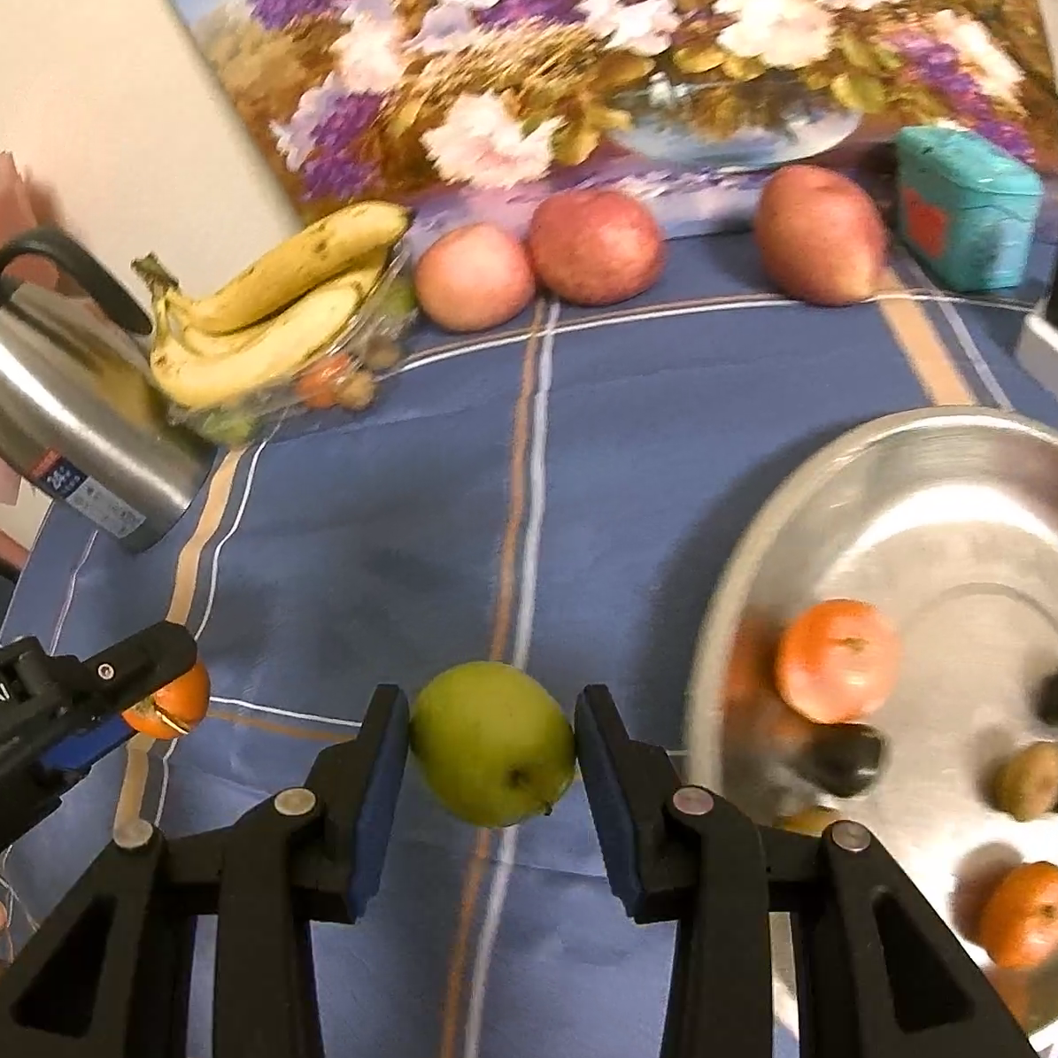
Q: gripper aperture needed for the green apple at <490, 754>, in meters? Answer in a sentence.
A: The width of the green apple at <490, 754> is 0.034 m.
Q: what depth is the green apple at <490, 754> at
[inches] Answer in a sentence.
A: The estimated depth of the green apple at <490, 754> from the camera is 4.1 in.
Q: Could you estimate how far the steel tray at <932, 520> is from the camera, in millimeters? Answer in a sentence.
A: The z-distance from the camera to the steel tray at <932, 520> is 158 mm.
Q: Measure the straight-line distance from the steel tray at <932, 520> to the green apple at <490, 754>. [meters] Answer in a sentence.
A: The distance from the steel tray at <932, 520> to the green apple at <490, 754> is 0.188 m.
